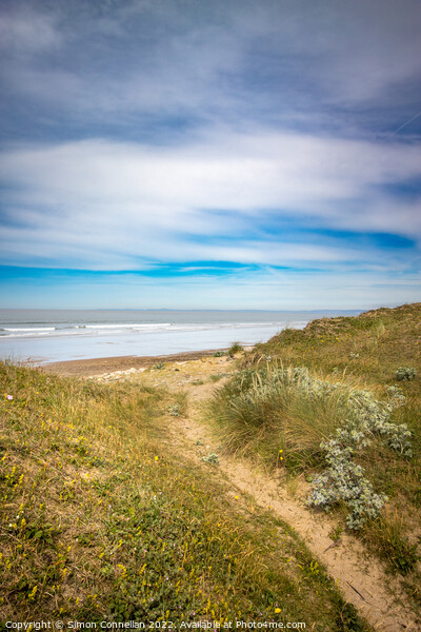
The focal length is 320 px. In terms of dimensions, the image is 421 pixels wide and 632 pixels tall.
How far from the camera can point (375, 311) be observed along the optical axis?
16203mm

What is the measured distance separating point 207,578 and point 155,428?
4270 mm

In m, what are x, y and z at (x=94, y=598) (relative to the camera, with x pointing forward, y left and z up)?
(2.41, 0.89, -2.15)

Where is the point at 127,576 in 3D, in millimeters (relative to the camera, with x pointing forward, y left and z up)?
(2639, 690, -2175)

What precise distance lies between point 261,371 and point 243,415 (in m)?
1.89

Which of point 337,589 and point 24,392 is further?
point 24,392

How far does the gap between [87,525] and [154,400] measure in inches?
234

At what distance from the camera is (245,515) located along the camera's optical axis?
414 cm

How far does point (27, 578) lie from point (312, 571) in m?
2.69

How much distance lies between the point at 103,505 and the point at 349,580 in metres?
2.69

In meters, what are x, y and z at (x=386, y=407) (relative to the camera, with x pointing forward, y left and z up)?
(5.41, -3.02, -1.56)

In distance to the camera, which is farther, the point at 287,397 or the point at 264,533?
the point at 287,397

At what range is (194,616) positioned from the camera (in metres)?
2.53

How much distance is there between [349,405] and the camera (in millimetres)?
5590

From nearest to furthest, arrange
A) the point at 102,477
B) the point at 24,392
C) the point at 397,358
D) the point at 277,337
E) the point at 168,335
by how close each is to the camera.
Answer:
the point at 102,477, the point at 24,392, the point at 397,358, the point at 277,337, the point at 168,335

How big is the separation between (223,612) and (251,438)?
3655 mm

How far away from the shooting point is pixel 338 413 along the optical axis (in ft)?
18.0

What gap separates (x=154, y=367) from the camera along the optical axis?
1406 centimetres

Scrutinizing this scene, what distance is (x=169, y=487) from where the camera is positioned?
4031mm

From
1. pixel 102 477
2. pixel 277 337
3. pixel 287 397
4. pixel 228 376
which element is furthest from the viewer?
pixel 277 337

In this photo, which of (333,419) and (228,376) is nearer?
(333,419)

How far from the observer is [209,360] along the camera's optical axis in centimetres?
1520

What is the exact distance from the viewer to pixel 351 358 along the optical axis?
9945 mm
